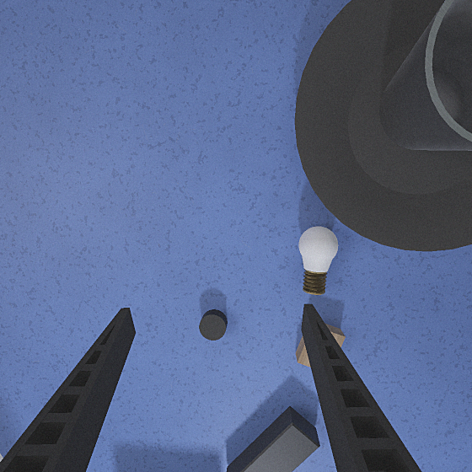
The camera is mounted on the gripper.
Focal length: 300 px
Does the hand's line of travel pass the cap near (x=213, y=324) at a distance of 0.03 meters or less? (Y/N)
N
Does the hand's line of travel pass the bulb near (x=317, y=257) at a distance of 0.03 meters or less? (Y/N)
N
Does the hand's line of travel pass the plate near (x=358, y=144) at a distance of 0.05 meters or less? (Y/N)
N
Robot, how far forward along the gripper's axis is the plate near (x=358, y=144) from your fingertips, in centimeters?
Still 11.6 centimeters.
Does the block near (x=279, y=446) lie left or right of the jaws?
Looks like right.
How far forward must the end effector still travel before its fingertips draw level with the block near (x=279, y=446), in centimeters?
Approx. 2.3 centimeters.
